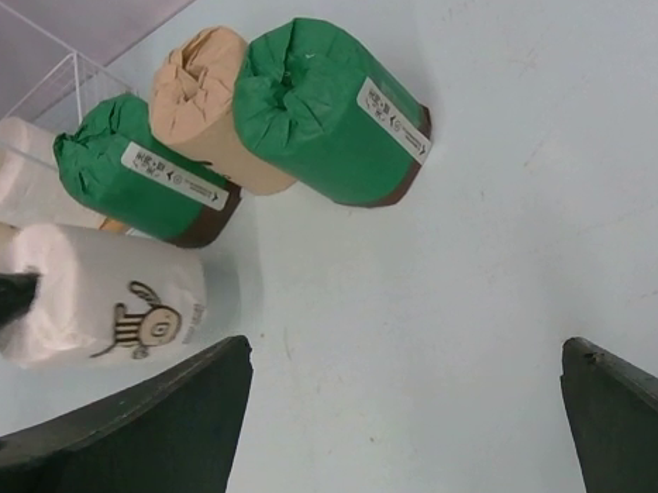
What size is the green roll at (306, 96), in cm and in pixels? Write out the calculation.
Physical size ≈ 14.9 cm
Edge pixels: (244, 61), (421, 163)
Apparent size = sqrt((421 - 244)^2 + (163 - 61)^2) = 204 px
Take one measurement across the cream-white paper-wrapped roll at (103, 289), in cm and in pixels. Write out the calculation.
Physical size ≈ 9.2 cm
Edge pixels: (98, 363), (107, 232)
Apparent size = sqrt((107 - 98)^2 + (363 - 232)^2) = 131 px
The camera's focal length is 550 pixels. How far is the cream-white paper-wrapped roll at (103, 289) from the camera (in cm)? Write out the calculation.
Distance = focal length * physical size / apparent size = 550 * 9.2 / 131 = 38.6 cm
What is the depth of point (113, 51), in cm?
74.2
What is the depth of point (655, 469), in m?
0.093
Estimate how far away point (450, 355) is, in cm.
39.6
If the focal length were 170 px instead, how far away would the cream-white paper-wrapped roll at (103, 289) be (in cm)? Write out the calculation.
Distance = focal length * physical size / apparent size = 170 * 9.2 / 131 = 11.9 cm
